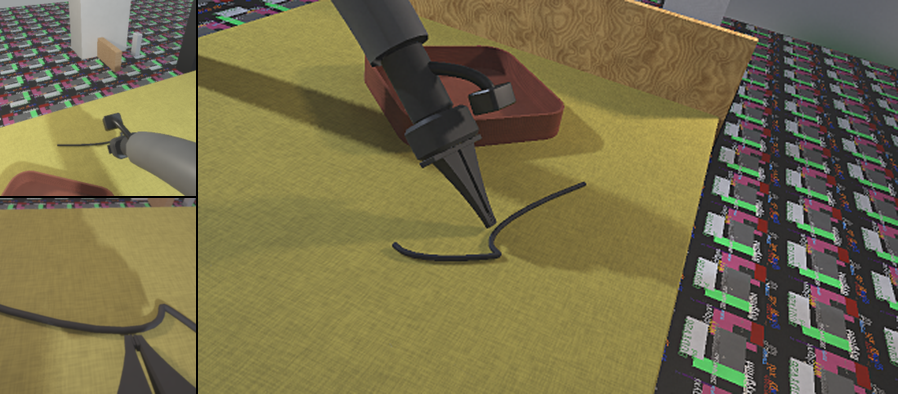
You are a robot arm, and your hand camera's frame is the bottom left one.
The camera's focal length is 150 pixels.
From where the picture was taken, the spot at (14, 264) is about 165 mm away.
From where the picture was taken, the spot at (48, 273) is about 159 mm away.
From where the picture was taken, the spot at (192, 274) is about 166 mm away.
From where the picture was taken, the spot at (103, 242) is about 191 mm away.
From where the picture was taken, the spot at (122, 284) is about 154 mm away.
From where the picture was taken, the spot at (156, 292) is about 150 mm away.
